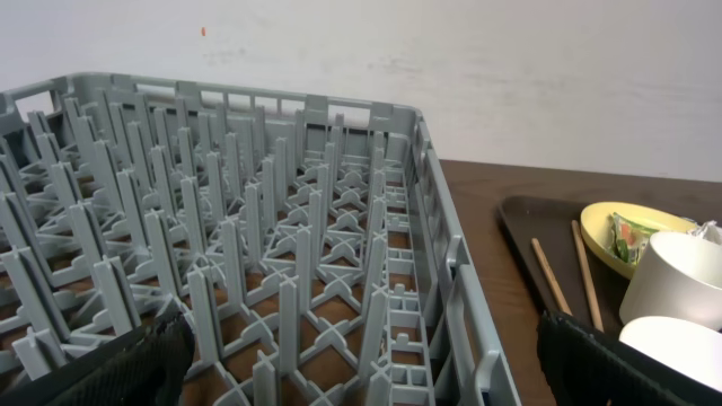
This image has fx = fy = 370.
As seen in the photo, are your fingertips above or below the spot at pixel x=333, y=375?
above

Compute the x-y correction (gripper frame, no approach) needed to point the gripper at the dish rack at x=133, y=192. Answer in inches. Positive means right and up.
(-7.7, -2.2)

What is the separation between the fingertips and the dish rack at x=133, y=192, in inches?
11.6

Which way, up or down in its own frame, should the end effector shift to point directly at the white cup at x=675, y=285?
down

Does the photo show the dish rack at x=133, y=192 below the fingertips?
no

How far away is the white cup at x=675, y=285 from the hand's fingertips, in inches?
11.9

